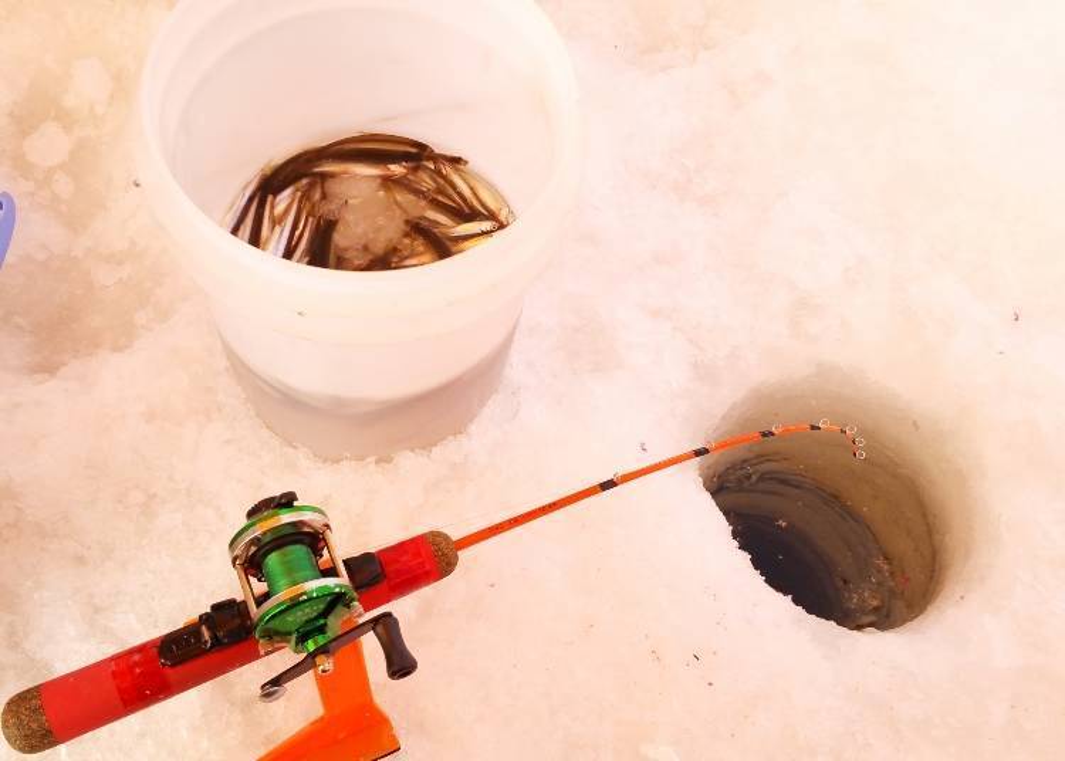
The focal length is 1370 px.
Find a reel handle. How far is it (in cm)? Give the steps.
Position in the image: (327, 650)
Edge pixels: (259, 687), (402, 638)
Span in pixels = √((402 − 259)² + (687 − 638)²) = 151 px
Physical span ≈ 8.4 cm
Distance from the camera = focal length × physical span / span in pixels = 1370 × 8.4 / 151 = 76.2 cm
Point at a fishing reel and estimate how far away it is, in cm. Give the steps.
Position in the image: (306, 591)
Edge pixels: (249, 510), (389, 677)
Span in pixels = √((389 − 249)² + (677 − 510)²) = 218 px
Physical span ≈ 12.1 cm
Distance from the camera = focal length × physical span / span in pixels = 1370 × 12.1 / 218 = 76.0 cm
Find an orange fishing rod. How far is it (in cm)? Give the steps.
Position in the image: (648, 470)
Edge pixels: (455, 541), (855, 428)
Span in pixels = √((855 − 455)² + (541 − 428)²) = 416 px
Physical span ≈ 27.4 cm
Distance from the camera = focal length × physical span / span in pixels = 1370 × 27.4 / 416 = 90.2 cm
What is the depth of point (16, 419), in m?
0.973
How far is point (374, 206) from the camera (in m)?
0.970
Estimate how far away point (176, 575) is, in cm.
93.5
